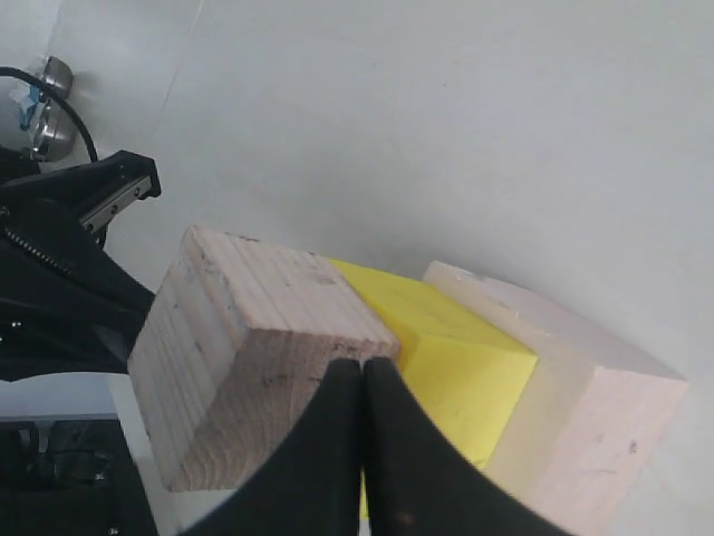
The additional distance from the camera to the surface at (311, 221), beyond the surface at (704, 208), is 8.5 inches.
The camera is separated from the surface at (517, 452) by 7.3 inches.
Depth-wise, the surface at (430, 127) exceeds the surface at (290, 361) by 9.3 inches.
The surface at (433, 270) lies at roughly 9.0 inches from the camera.
